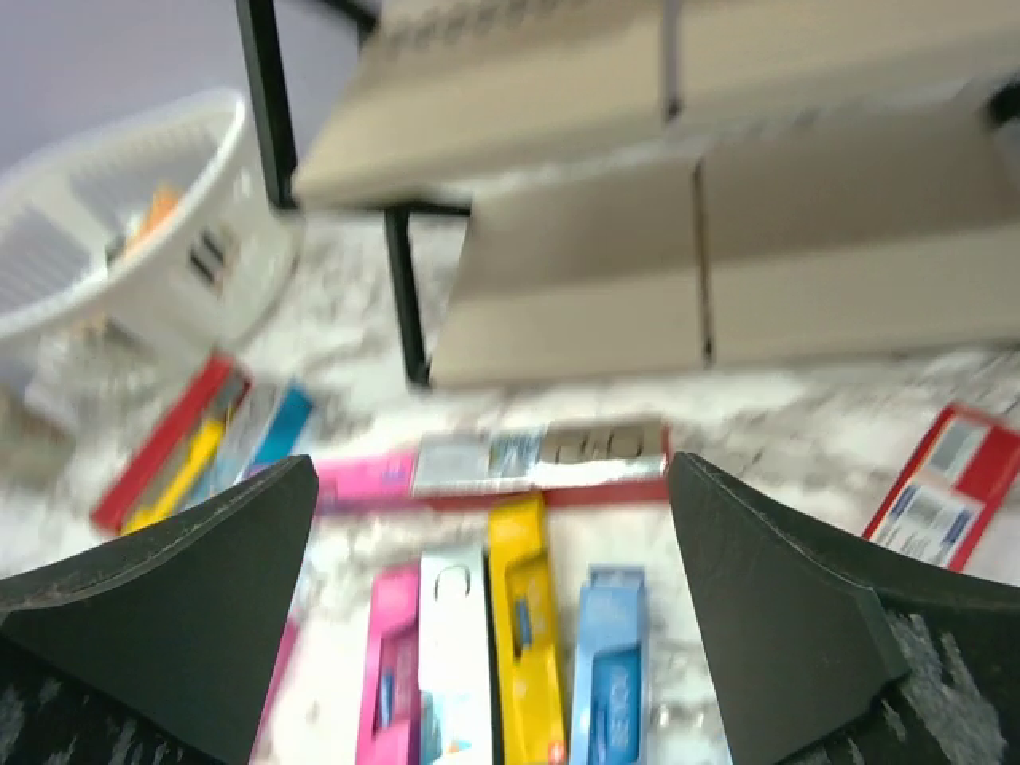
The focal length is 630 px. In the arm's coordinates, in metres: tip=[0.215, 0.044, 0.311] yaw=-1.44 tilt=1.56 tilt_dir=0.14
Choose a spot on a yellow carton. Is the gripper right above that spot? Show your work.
Yellow carton: at (529, 662)
Spot straight below the gripper: (668, 719)
Offset right in the image ~ -0.073 m
Offset up in the image ~ 0.030 m
Image right, in the arm's axes = (cos(yaw), sin(yaw)) = (cos(-1.44), sin(-1.44)) = (0.130, -0.991)
Image up, in the arm's axes = (-sin(yaw), cos(yaw)) = (0.991, 0.130)
Move = offset right * image right + offset up * image up = -0.073 * (0.130, -0.991) + 0.030 * (0.991, 0.130) = (0.020, 0.076) m
Goal = tip + move = (0.215, 0.044) + (0.020, 0.076) = (0.235, 0.120) m
Distance to move = sqrt(0.020**2 + 0.076**2) = 0.079 m
Lined up (within 0.02 m)? 0.079 >= 0.02, so no
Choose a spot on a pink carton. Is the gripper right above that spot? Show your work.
Pink carton: at (391, 705)
Spot straight below the gripper: (668, 719)
Offset right in the image ~ -0.167 m
Offset up in the image ~ 0.014 m
Image right, in the arm's axes = (cos(yaw), sin(yaw)) = (cos(-1.44), sin(-1.44)) = (0.130, -0.991)
Image up, in the arm's axes = (-sin(yaw), cos(yaw)) = (0.991, 0.130)
Move = offset right * image right + offset up * image up = -0.167 * (0.130, -0.991) + 0.014 * (0.991, 0.130) = (-0.008, 0.167) m
Goal = tip + move = (0.215, 0.044) + (-0.008, 0.167) = (0.207, 0.211) m
Distance to move = sqrt((-0.008)**2 + 0.167**2) = 0.167 m
Lined up (within 0.02 m)? 0.167 >= 0.02, so no
